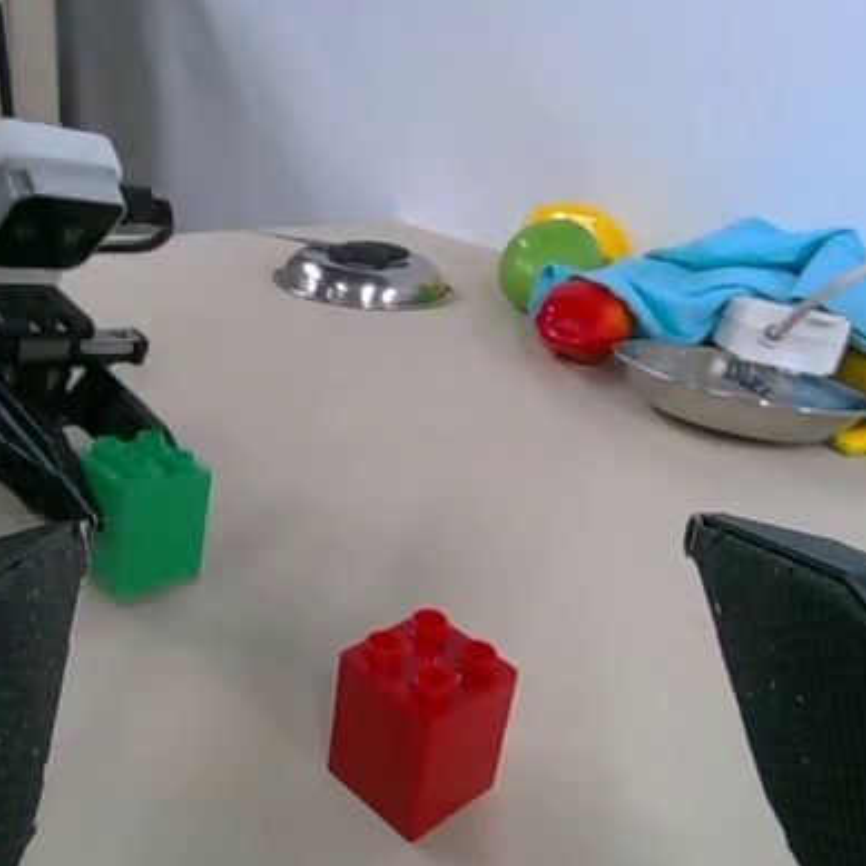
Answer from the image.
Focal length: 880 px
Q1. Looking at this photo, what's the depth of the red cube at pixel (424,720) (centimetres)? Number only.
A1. 20.5

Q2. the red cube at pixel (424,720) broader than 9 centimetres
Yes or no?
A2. no

